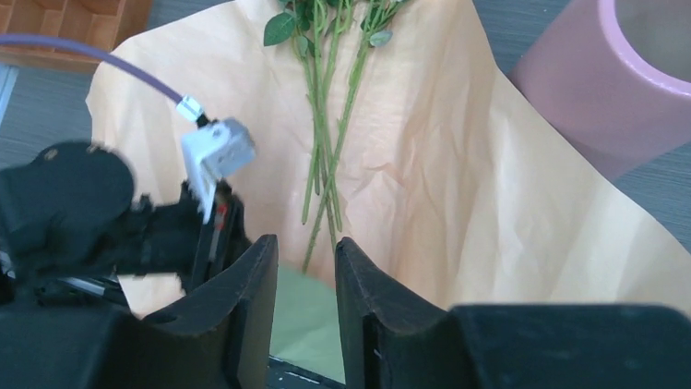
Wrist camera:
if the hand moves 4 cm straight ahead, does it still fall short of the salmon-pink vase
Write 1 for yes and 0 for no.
1
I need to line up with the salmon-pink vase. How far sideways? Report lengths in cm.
Right 13 cm.
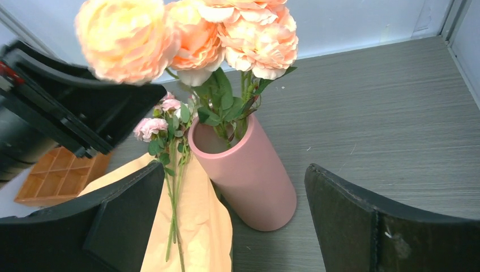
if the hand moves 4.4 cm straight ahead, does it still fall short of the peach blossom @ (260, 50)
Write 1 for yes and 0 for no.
1
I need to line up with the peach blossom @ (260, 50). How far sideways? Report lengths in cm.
Right 2 cm.
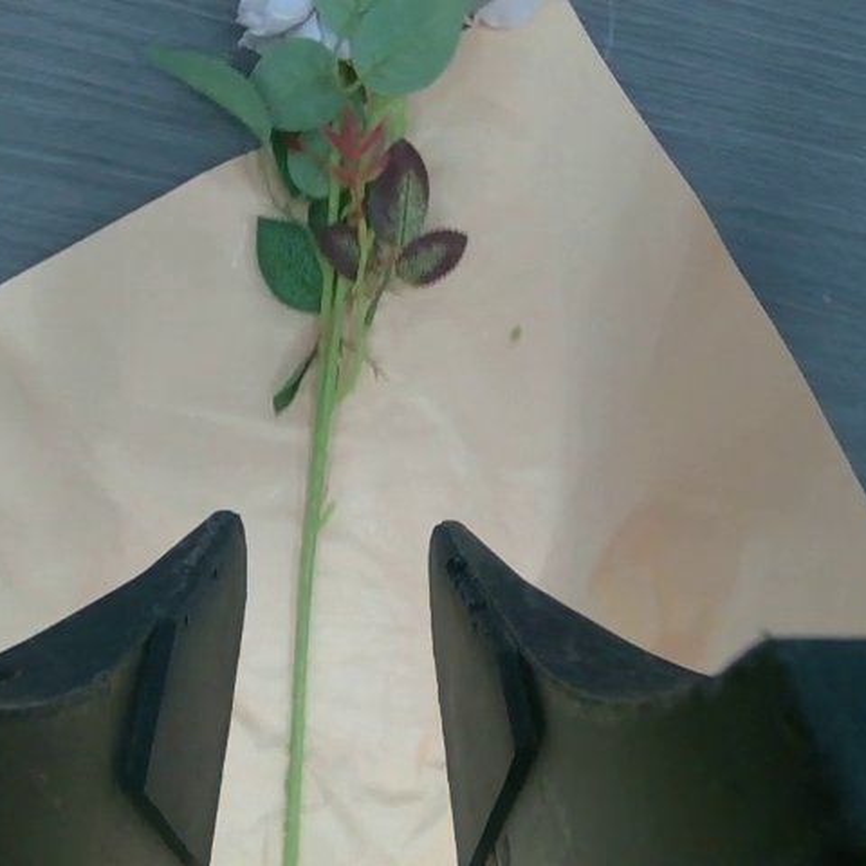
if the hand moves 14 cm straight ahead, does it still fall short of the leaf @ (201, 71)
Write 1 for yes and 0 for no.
1
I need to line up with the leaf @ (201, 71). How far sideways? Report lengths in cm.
Left 5 cm.
